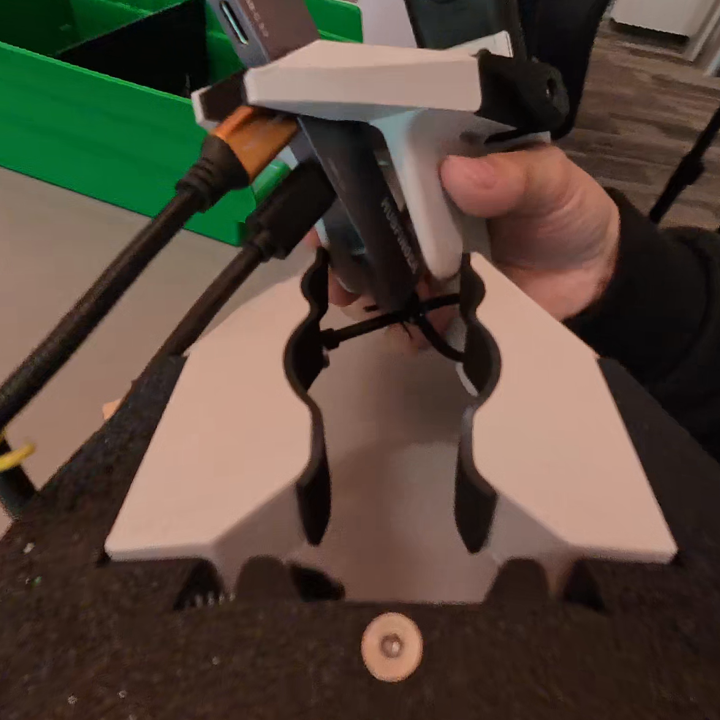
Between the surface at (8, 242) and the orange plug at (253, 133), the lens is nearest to the orange plug at (253, 133).
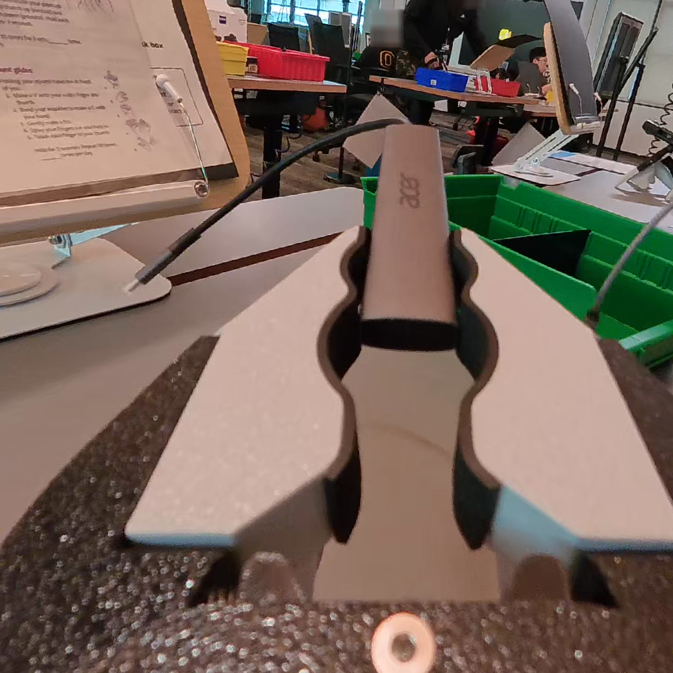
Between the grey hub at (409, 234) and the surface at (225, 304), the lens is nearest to the grey hub at (409, 234).
